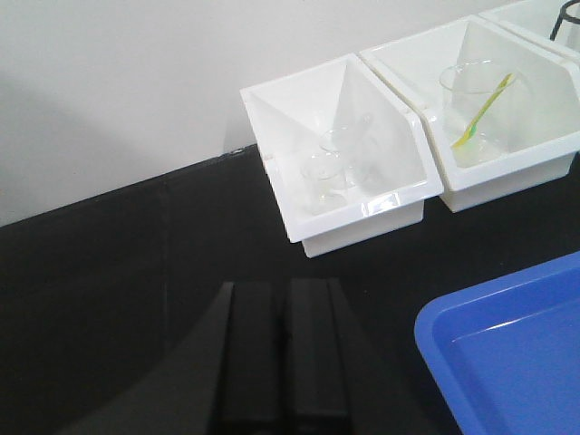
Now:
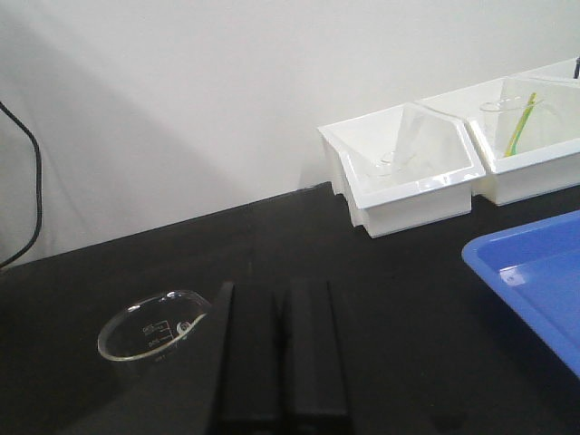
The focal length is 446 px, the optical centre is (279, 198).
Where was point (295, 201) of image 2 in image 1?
[220, 177]
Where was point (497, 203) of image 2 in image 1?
[454, 210]
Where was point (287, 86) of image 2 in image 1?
[198, 30]
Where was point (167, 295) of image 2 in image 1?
out of view
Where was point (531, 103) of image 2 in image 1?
[502, 86]
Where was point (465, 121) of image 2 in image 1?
[422, 117]
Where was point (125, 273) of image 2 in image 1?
[15, 293]
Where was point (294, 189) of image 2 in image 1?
[219, 154]
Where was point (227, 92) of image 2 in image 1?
[116, 42]
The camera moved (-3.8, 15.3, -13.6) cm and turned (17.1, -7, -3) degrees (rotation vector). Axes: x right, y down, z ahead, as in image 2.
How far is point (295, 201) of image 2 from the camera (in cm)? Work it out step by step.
Match in image 1: (220, 177)
Lens distortion: small
Corrected for the turn = (220, 177) rotated by (-17.1, 7, 3) degrees = (272, 311)
Shift in y = 311 - 201 = 110 px
Pixels from centre = 311 - 198 = 113 px
Depth = (focal length * move down - pixels from centre * move ahead) / shift = (446 * 15.3 - 113 * (-13.6)) / 110 = (6823.8 - (-1536.8)) / 110 = 8360.6 / 110 = 76.0 cm
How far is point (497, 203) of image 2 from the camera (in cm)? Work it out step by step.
Match in image 1: (454, 210)
Lens distortion: small
Corrected for the turn = (454, 210) rotated by (-17.1, 7, 3) degrees = (529, 366)
Shift in y = 366 - 203 = 163 px
Pixels from centre = 366 - 198 = 168 px
Depth = (focal length * move down - pixels from centre * move ahead) / shift = (446 * 15.3 - 168 * (-13.6)) / 163 = (6823.8 - (-2284.8)) / 163 = 9108.6 / 163 = 55.9 cm
